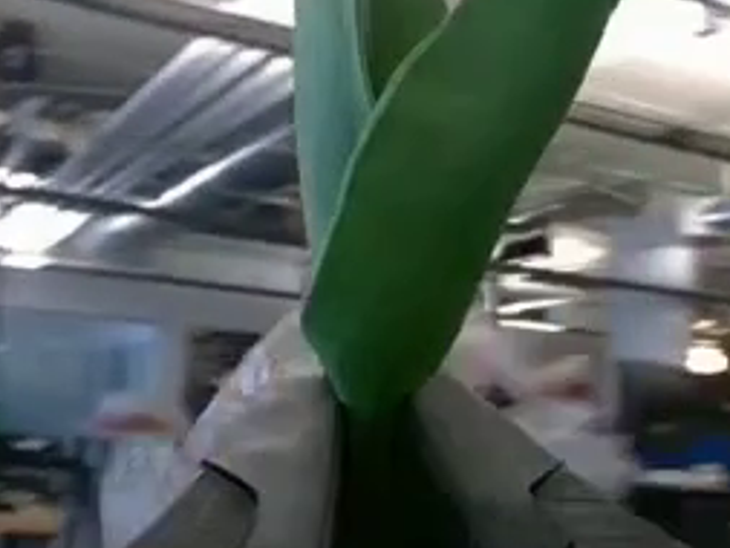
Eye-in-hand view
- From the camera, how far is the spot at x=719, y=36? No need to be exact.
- 13 ft.
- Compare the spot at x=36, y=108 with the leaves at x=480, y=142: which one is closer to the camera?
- The leaves at x=480, y=142.
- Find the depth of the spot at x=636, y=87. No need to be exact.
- 14 ft.
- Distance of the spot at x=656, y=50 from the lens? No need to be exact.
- 13 ft.
